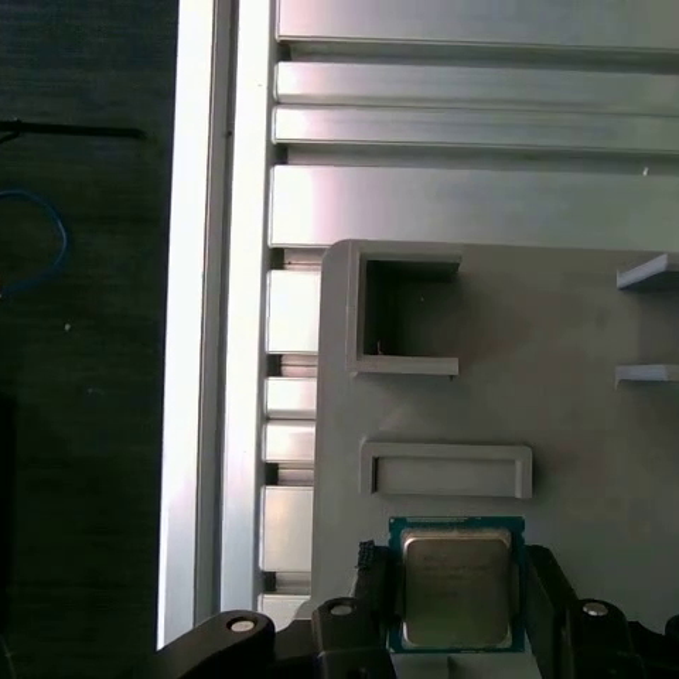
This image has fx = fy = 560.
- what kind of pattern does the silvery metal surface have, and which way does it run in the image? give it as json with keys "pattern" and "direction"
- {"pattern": "parallel slots", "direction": "horizontal"}
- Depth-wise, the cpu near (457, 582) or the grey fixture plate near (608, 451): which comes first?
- the cpu
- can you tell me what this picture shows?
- a black robot gripper works over a grey plate with raised holders, which sits on a slotted metal surface beside a dark floor.
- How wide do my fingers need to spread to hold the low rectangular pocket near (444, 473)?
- 0.018 m
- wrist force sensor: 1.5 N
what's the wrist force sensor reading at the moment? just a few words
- it reads 1.5 N
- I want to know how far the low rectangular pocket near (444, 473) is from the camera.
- 0.190 m
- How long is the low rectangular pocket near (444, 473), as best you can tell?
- 0.058 m
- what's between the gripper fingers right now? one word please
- cpu
